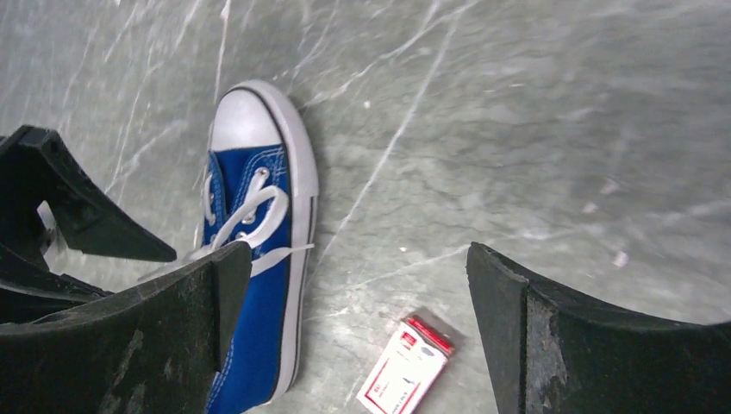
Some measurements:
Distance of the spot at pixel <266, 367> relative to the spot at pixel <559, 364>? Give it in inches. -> 9.7
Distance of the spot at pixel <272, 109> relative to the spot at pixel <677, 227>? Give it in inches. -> 10.2
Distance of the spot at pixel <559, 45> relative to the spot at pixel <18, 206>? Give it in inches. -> 13.4
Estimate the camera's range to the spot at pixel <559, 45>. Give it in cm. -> 21.7
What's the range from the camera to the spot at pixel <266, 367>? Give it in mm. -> 274
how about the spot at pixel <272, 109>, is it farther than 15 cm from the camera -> Yes.
